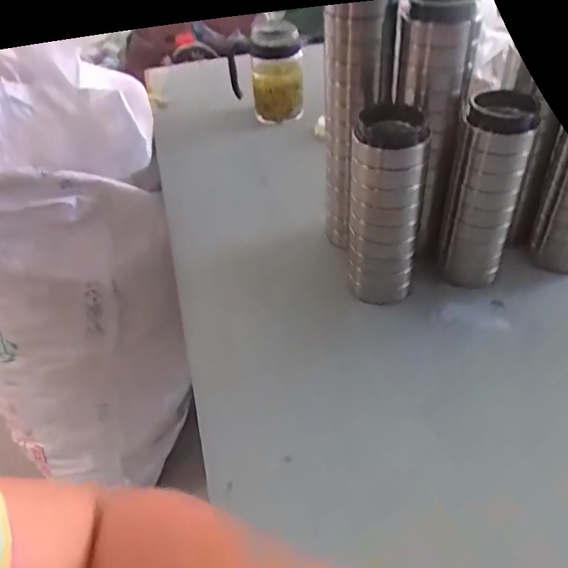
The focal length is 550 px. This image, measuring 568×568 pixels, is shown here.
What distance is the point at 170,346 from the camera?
3.080ft

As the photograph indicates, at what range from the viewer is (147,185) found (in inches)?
32.58

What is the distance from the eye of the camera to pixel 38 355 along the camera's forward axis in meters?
0.919

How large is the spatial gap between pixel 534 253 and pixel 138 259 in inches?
21.10

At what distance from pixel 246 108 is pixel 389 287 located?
1.590ft

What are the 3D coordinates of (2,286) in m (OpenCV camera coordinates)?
(-0.435, 0.004, 0.853)

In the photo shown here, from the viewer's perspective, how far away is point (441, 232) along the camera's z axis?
0.579 meters

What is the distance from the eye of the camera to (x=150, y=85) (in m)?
0.960

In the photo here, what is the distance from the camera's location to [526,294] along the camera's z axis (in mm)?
576

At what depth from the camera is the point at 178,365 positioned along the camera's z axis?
0.978m

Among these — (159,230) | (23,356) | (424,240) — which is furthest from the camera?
(23,356)

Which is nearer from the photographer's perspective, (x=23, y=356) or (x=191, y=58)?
(x=23, y=356)

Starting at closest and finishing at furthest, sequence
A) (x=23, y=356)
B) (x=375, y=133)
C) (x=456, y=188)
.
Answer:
(x=375, y=133) → (x=456, y=188) → (x=23, y=356)

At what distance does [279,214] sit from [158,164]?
0.687 feet

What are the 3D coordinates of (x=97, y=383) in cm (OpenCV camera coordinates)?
(-31.7, 16.9, 93.6)

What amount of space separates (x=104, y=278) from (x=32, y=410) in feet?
1.127

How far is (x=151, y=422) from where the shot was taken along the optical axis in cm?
103.5

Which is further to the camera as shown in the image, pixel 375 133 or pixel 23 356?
pixel 23 356

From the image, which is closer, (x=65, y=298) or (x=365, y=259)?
(x=365, y=259)

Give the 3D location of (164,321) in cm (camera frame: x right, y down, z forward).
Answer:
(-19.3, 6.1, 89.1)

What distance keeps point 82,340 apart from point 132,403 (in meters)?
0.177

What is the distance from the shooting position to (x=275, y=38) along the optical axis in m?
0.842

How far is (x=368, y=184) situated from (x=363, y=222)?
0.042 meters
